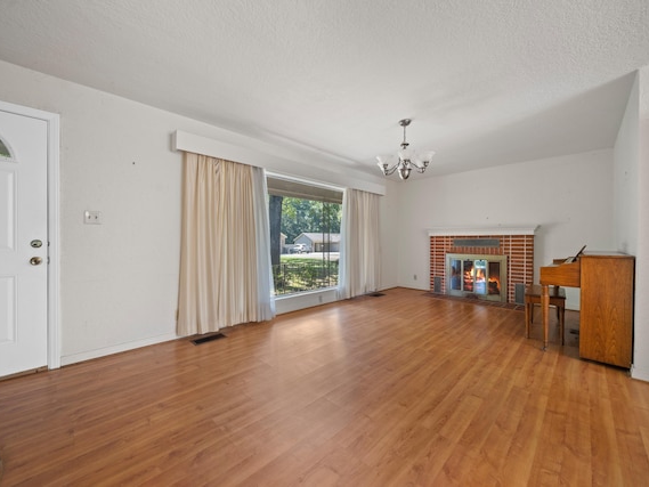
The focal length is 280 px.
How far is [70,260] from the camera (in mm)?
2500

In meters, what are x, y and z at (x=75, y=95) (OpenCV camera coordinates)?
(-2.16, -1.29, 2.50)

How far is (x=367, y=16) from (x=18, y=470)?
118 inches

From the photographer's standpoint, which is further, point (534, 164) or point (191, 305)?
point (534, 164)

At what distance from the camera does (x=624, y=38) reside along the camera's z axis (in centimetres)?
178

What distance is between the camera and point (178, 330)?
3.08 meters

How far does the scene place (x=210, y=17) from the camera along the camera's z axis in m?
1.73

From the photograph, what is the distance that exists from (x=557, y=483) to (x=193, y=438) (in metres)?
1.81

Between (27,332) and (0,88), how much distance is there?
6.27ft

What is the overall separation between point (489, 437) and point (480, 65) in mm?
2525

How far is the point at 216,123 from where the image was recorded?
3294 millimetres

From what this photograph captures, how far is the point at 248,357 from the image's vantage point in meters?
2.62

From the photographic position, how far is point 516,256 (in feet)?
15.2

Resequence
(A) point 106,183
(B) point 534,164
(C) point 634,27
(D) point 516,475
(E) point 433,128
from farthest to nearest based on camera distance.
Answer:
(B) point 534,164
(E) point 433,128
(A) point 106,183
(C) point 634,27
(D) point 516,475

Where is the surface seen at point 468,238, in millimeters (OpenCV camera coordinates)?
(2709, -83, 5148)

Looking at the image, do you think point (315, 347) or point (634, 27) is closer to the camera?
point (634, 27)

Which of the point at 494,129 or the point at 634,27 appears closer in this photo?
the point at 634,27

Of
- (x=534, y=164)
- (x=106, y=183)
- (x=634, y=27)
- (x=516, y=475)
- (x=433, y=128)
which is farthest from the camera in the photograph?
(x=534, y=164)

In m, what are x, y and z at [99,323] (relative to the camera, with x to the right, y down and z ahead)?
(-2.06, 0.73, 2.63)

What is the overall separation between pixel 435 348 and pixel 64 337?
337 centimetres

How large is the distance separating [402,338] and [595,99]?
3.01 meters

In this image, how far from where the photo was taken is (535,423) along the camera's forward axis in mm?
1625

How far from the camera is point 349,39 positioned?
6.13ft
